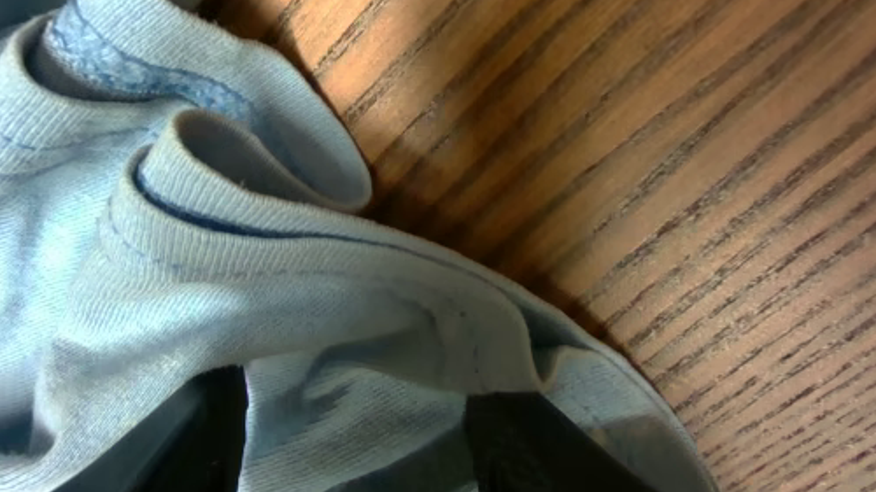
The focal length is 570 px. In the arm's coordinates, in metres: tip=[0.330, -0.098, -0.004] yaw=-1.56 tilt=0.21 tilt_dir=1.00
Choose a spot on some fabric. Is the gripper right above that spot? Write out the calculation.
Fabric: pixel (86, 175)
Spot straight below the gripper: (354, 390)
Error right in the picture ~ -0.043 m
Error up in the picture ~ 0.035 m
Picture right, in the arm's axes = (cos(yaw), sin(yaw)) = (cos(-1.56), sin(-1.56)) = (0.011, -1.000)
Picture up, in the arm's axes = (-sin(yaw), cos(yaw)) = (1.000, 0.011)
Move = error right * picture right + error up * picture up = -0.043 * (0.011, -1.000) + 0.035 * (1.000, 0.011) = (0.035, 0.043) m
Goal = tip + move = (0.330, -0.098) + (0.035, 0.043) = (0.365, -0.055) m
Length of the move = sqrt(0.035**2 + 0.043**2) = 0.055 m
Lined up (within 0.02 m)? 0.055 >= 0.02, so no
